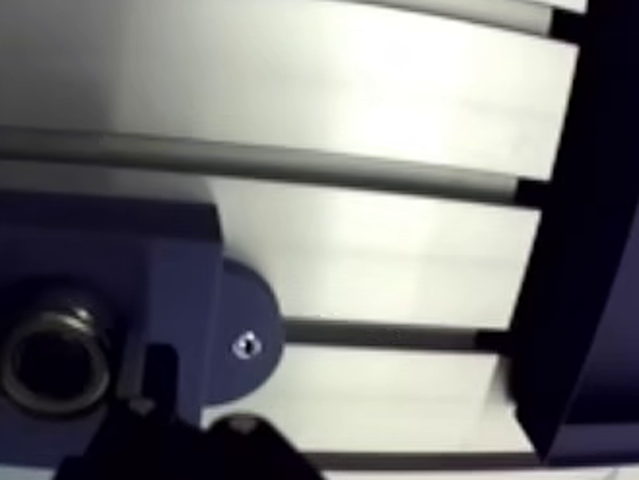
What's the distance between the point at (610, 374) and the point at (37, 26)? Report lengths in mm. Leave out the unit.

209

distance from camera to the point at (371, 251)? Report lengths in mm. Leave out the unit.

212

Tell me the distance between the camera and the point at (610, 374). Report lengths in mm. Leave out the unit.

241

